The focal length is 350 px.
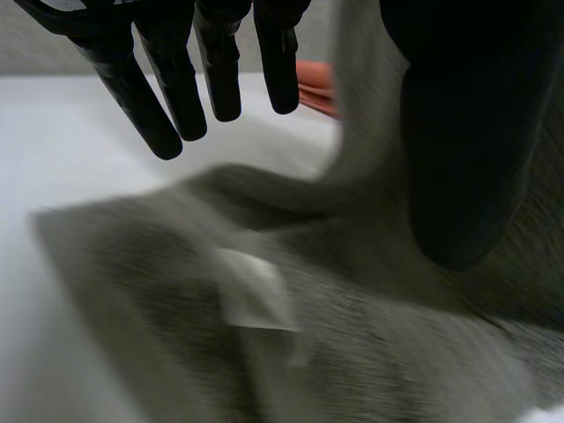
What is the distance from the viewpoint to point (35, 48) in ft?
1.75

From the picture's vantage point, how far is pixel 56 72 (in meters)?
0.57

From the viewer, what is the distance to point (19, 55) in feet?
1.73

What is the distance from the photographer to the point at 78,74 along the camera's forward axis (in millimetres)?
585

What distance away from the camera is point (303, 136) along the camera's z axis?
45.9 centimetres

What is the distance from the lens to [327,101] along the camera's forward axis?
0.56 meters
